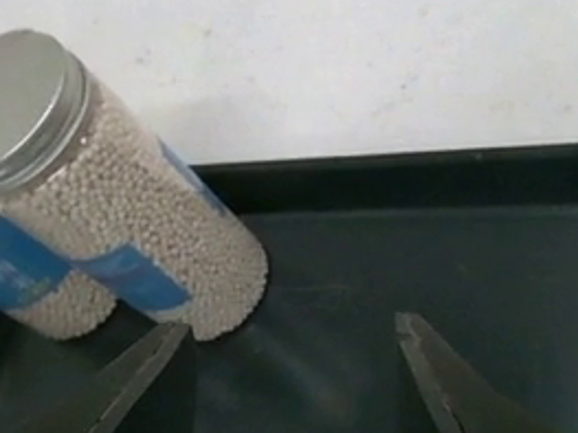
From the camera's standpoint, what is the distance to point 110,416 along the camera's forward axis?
10.0 cm

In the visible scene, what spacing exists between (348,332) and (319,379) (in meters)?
0.023

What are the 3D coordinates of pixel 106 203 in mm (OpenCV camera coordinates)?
(-63, -5, 303)

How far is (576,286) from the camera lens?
327 millimetres

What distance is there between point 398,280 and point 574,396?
3.46 inches

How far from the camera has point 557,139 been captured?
0.363 meters

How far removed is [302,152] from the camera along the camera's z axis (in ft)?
1.381

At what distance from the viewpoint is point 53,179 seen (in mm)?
285

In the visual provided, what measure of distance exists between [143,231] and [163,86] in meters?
0.185

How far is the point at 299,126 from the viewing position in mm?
429

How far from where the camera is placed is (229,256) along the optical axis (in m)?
0.364

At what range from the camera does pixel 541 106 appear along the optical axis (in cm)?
37.5

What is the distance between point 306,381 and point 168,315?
2.53 inches

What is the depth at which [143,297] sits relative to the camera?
1.149 ft

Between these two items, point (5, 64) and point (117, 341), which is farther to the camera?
point (117, 341)

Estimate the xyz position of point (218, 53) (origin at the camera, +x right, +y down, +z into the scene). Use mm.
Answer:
(-39, -90, 482)

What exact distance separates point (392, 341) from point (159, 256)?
0.100m

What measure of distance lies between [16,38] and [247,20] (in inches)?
8.09

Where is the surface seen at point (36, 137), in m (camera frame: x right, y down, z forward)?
(-0.079, -0.025, 0.273)
